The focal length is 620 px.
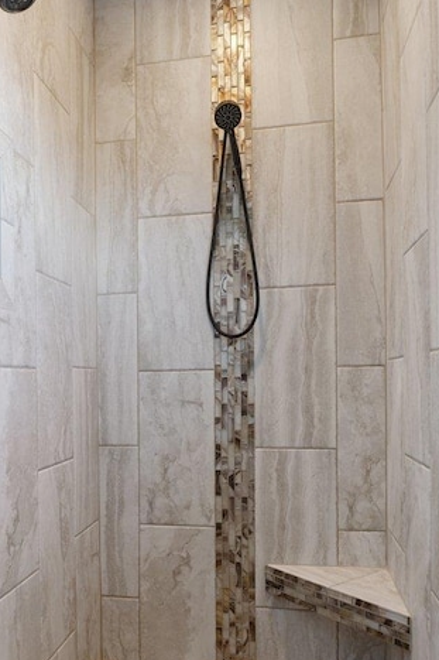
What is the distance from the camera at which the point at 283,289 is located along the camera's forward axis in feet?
7.44

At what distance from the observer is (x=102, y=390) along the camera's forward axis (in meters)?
2.36

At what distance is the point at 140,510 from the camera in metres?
2.31

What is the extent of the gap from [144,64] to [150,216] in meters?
0.58

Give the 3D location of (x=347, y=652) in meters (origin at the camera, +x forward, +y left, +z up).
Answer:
(2.19, -0.45, -1.13)

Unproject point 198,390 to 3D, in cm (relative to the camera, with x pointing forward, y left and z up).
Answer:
(230, 8, -23)

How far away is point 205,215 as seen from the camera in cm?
233

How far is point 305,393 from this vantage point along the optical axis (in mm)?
2240

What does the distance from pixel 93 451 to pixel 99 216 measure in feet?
2.92

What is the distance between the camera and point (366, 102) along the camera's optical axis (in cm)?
227

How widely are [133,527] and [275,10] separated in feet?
6.47

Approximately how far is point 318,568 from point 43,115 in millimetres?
1744

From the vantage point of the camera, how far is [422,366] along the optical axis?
5.32 ft

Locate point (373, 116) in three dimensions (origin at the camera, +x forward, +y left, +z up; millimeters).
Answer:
(2262, -533, 744)

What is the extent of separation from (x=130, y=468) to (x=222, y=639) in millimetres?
698

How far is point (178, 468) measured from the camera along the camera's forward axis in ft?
7.54

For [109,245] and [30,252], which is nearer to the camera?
[30,252]

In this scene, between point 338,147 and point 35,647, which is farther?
point 338,147

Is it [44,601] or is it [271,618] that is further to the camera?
[271,618]

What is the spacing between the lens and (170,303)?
233 centimetres

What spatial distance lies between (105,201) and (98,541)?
1.29m
